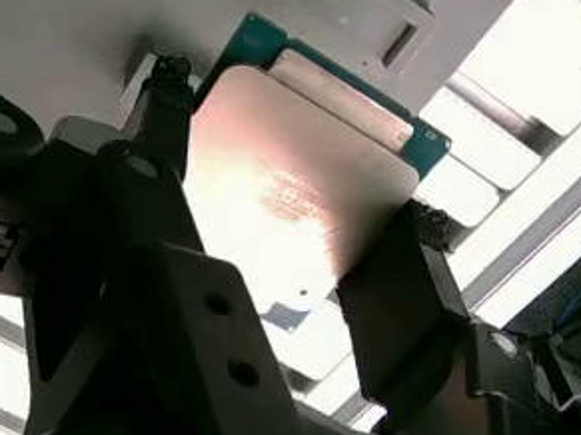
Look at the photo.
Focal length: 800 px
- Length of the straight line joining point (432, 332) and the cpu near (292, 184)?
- Approximately 3.6 centimeters.
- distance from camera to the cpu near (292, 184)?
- Approximately 14.4 centimeters.
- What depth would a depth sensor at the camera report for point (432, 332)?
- Approximately 12.9 centimeters.
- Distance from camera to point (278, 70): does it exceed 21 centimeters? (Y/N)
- N.
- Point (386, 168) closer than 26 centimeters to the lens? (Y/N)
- Y.
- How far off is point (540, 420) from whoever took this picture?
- Approximately 10.2 centimeters.
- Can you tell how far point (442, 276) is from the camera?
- Approximately 13.7 centimeters.
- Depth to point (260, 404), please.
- Approximately 7.6 centimeters.
